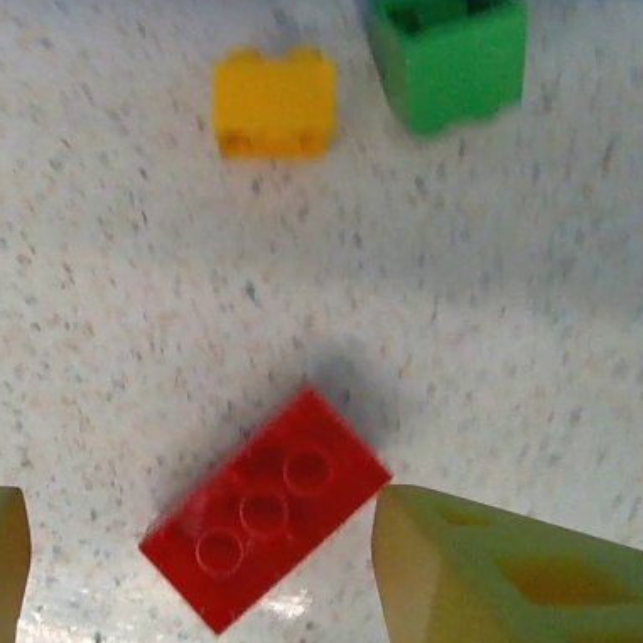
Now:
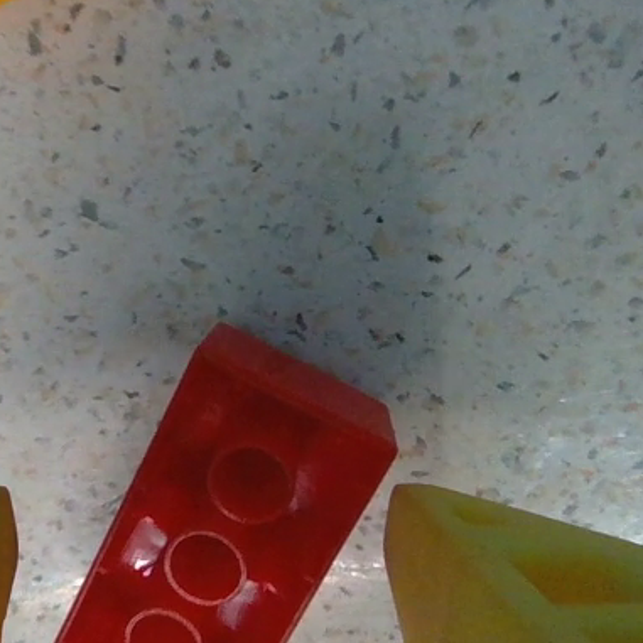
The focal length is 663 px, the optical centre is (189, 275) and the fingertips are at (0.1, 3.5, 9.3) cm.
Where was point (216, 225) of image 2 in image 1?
[320, 326]
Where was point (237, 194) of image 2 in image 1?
[338, 314]
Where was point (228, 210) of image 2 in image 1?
[330, 321]
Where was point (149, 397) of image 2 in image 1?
[242, 409]
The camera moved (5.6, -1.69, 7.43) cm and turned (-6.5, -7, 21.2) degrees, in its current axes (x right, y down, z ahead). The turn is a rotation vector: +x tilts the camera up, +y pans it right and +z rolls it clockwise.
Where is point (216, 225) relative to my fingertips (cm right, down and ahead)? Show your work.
Match in image 1: (320, 326)
Lens distortion: small
With the camera's turn undone = (320, 326) rotated by (6.5, 7, -21.2) degrees = (401, 185)
Parallax in x = 401 - 216 = 185 px
Pixels from centre = 401 - 189 = 212 px
Depth = (focal length · move right - pixels from centre · move ahead) / parallax = (663 · 5.6 - 212 · 7.43) / 185 = (3712.8 - 1575.16) / 185 = 2137.64 / 185 = 11.6 cm
Right of the camera = (x - centre x) · depth / focal length = (216 - 189) · 11.6 / 663 = 0.5 cm
Down from the camera = (y - centre y) · depth / focal length = (225 - 275) · 11.6 / 663 = -0.9 cm
From the fingertips = (right, down, depth) - fingertips = (0.5, -0.9, 11.6) - (0.1, 3.5, 9.3) = (0.4, -4.4, 2.3) cm
If I closed now, would that point be between the fingertips? no
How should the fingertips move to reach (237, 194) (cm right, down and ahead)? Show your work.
Match in image 1: (338, 314)
Lens distortion: small
With the camera's turn undone = (338, 314) rotated by (6.5, 7, -21.2) degrees = (415, 166)
Parallax in x = 415 - 237 = 178 px
Pixels from centre = 415 - 189 = 226 px
Depth = (focal length · move right - pixels from centre · move ahead) / parallax = (663 · 5.6 - 226 · 7.43) / 178 = (3712.8 - 1679.18) / 178 = 2033.62 / 178 = 11.4 cm
Right of the camera = (x - centre x) · depth / focal length = (237 - 189) · 11.4 / 663 = 0.8 cm
Down from the camera = (y - centre y) · depth / focal length = (194 - 275) · 11.4 / 663 = -1.4 cm
From the fingertips = (right, down, depth) - fingertips = (0.8, -1.4, 11.4) - (0.1, 3.5, 9.3) = (0.7, -4.9, 2.1) cm
If I closed now, would that point be between the fingertips? no
